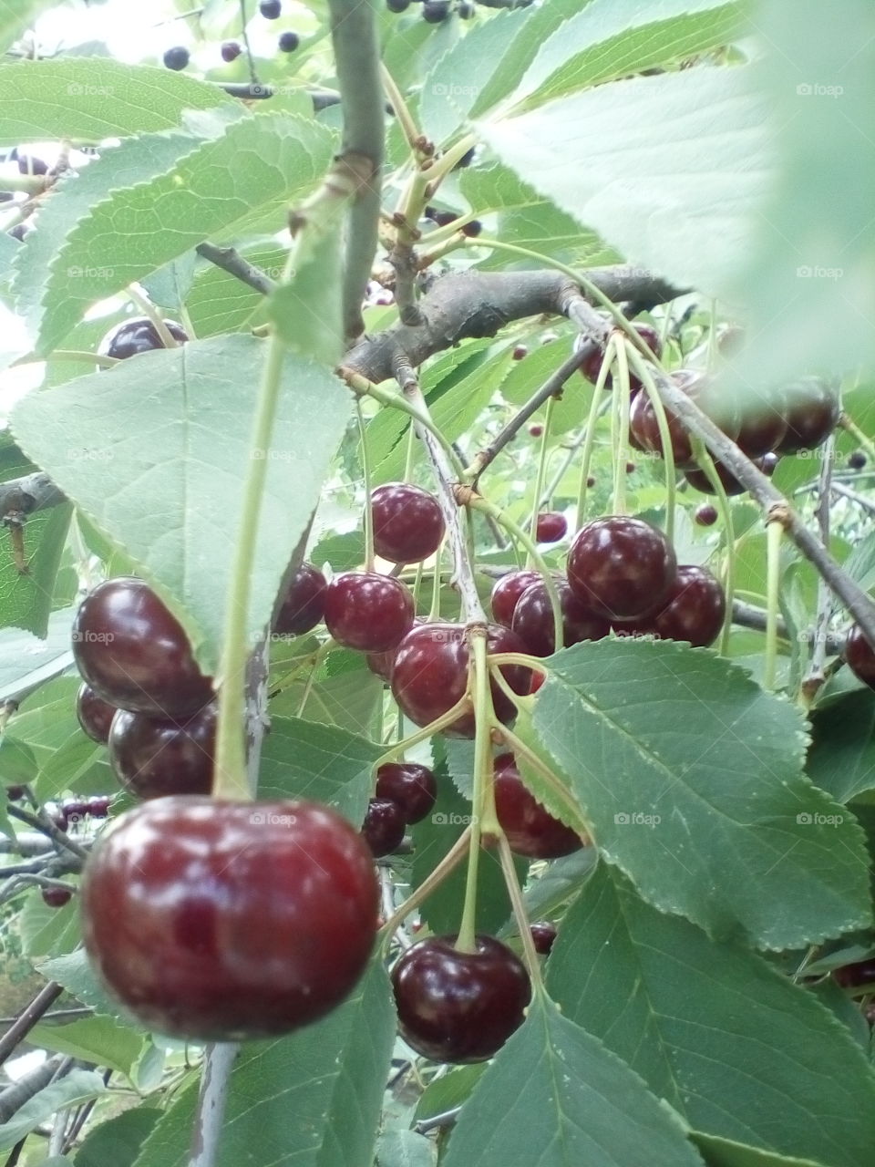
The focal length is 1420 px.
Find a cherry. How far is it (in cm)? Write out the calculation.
Location: (229, 913)
Endpoints: (84, 919), (375, 912)
Apparent size = √((375 − 84)² + (919 − 912)²) = 291 px
Real size ≈ 2.1 cm
Distance from the camera = focal length × real size / apparent size = 1420 × 2.1 / 291 = 10.2 cm
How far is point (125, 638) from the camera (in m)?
0.139
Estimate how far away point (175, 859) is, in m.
0.102
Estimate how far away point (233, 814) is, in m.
0.104
